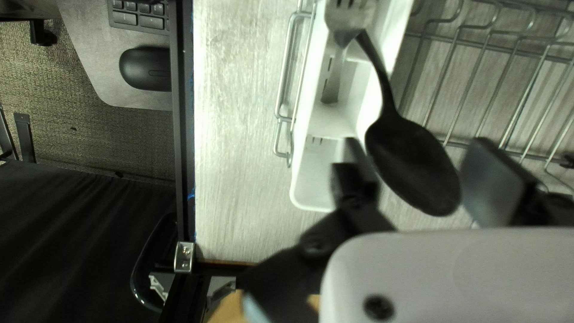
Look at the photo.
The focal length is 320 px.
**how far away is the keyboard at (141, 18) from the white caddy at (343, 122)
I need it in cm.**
Just about 37.8 centimeters.

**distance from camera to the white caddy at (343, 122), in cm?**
It's roughly 23.8 centimeters from the lens.

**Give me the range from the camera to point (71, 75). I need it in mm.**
It's 1168 millimeters away.

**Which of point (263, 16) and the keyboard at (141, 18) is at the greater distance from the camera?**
That would be the keyboard at (141, 18).

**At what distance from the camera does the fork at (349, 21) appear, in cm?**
The camera is 17.3 centimeters from the fork at (349, 21).

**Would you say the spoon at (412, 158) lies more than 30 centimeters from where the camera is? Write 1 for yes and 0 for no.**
0

